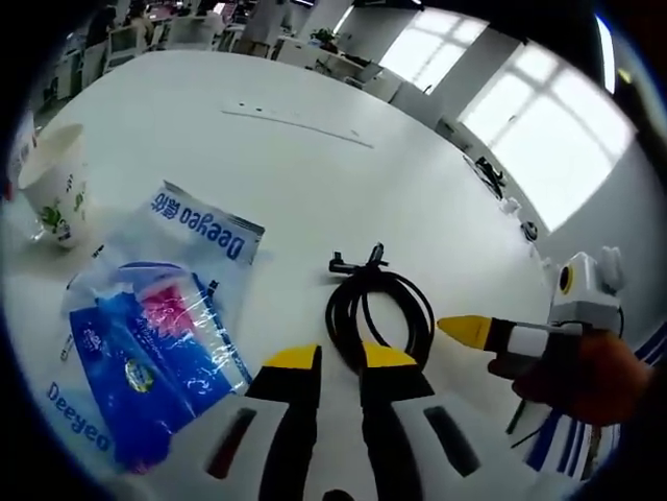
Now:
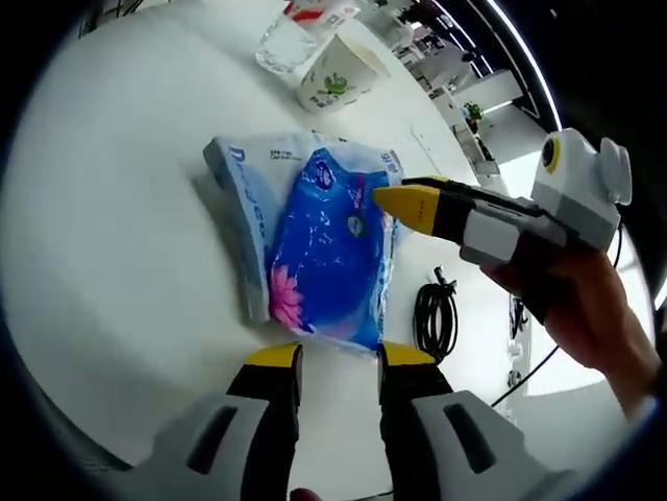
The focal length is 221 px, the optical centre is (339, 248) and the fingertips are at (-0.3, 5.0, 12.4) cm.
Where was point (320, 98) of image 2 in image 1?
[60, 234]
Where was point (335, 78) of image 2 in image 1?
[43, 214]
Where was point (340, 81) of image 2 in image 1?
[47, 212]
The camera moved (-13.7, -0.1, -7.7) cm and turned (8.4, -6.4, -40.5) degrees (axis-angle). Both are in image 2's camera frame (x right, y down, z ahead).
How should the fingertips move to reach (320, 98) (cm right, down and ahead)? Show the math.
In image 1: (60, 234)
Lens distortion: too large to triangulate
Depth ≈ 16.8 cm
Right of the camera ≈ -1.8 cm
Down from the camera ≈ -13.6 cm
Offset = (right, down, depth) - fingertips = (-1.8, -13.6, 16.8) - (-0.3, 5.0, 12.4) = (-1.5, -18.6, 4.4) cm
If I closed now, would that point be between the fingertips? no
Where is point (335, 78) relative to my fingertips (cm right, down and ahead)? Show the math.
In image 1: (43, 214)
Lens distortion: too large to triangulate
Depth ≈ 14.6 cm
Right of the camera ≈ -0.4 cm
Down from the camera ≈ -14.2 cm
Offset = (right, down, depth) - fingertips = (-0.4, -14.2, 14.6) - (-0.3, 5.0, 12.4) = (-0.1, -19.2, 2.2) cm
If I closed now, would that point be between the fingertips? no
